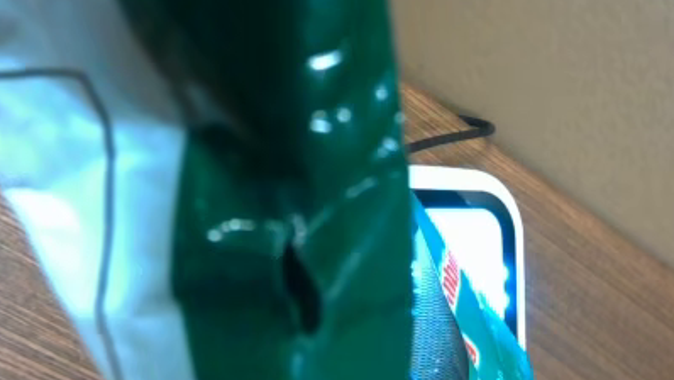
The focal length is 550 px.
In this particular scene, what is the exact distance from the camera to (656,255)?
0.38 m

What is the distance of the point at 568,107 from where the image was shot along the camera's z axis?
0.30 meters

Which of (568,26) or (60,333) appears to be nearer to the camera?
(60,333)

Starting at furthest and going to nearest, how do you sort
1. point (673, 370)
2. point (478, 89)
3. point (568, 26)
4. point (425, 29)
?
1. point (673, 370)
2. point (478, 89)
3. point (425, 29)
4. point (568, 26)

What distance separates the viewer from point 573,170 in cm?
34.4

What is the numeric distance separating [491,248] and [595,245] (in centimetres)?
19.7

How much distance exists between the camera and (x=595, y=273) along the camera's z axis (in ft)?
1.14

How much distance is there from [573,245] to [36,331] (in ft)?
0.98

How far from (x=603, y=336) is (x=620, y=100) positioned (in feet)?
0.47

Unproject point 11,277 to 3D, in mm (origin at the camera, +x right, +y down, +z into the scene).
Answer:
(-116, 31, 199)

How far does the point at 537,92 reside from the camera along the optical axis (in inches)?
11.93

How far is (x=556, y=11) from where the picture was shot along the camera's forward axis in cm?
25.9

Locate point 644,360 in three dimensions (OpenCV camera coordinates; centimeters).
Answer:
(18.9, 10.4, 34.0)

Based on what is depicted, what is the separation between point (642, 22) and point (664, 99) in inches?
1.99

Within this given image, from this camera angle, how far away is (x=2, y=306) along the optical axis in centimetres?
19.5

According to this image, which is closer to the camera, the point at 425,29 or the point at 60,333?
the point at 60,333

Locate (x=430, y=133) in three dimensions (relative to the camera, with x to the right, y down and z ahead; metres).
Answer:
(0.056, -0.034, 0.324)

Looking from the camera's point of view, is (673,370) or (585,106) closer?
(585,106)

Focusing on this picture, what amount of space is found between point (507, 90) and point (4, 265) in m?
0.26

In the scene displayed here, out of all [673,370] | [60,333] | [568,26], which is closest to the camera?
[60,333]

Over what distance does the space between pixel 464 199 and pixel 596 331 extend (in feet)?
0.63

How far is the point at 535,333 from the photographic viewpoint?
0.31m

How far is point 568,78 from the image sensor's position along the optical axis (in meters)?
0.29
